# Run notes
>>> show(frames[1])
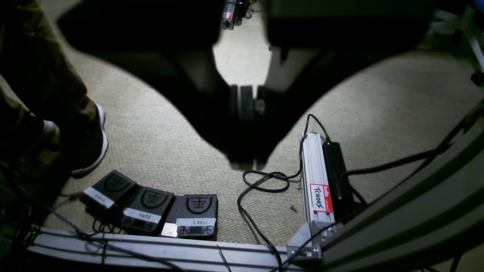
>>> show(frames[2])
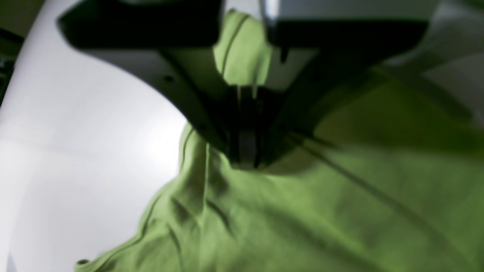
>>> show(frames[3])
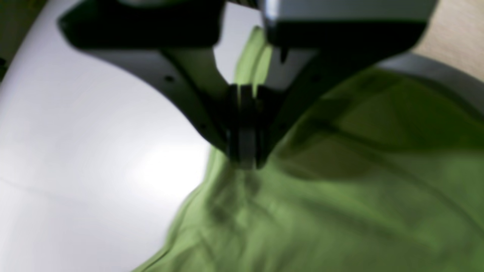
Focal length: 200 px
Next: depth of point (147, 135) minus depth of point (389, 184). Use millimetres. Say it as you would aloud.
ninety-eight millimetres
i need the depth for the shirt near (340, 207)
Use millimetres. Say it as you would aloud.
one hundred eleven millimetres
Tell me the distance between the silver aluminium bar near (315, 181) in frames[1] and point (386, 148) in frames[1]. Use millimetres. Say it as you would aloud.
three hundred forty-six millimetres
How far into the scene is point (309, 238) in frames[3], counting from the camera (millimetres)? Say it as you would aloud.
one hundred thirteen millimetres
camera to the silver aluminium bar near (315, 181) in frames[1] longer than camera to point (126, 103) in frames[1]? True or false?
false
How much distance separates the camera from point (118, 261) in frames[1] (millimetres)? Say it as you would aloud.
four hundred thirty-two millimetres
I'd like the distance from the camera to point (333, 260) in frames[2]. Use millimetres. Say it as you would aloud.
ninety millimetres
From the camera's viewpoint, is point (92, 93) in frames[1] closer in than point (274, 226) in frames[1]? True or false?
false
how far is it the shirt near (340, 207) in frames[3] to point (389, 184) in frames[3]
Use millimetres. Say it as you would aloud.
twenty-seven millimetres
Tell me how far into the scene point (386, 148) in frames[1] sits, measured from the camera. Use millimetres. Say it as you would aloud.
seven hundred four millimetres
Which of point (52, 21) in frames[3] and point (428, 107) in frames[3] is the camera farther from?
point (52, 21) in frames[3]
